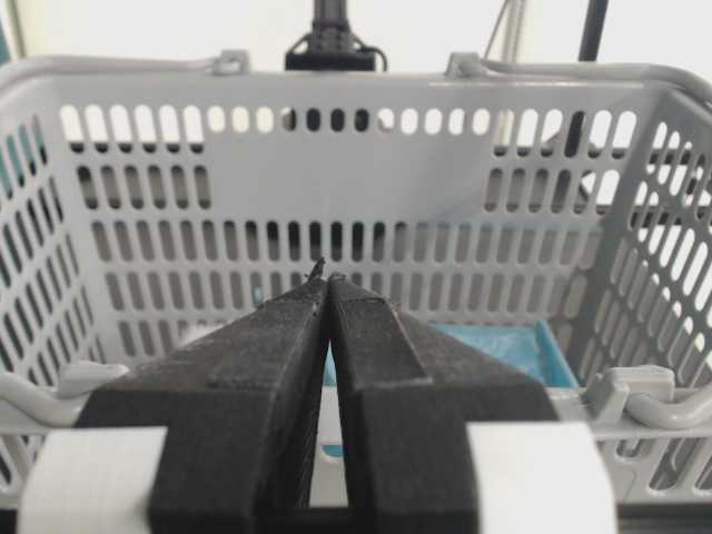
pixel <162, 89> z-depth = 38 centimetres.
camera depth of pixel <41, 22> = 103 centimetres.
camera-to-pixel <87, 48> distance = 105 centimetres.
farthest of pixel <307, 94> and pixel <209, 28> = Pixel <209, 28>.
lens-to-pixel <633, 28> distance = 104 centimetres.
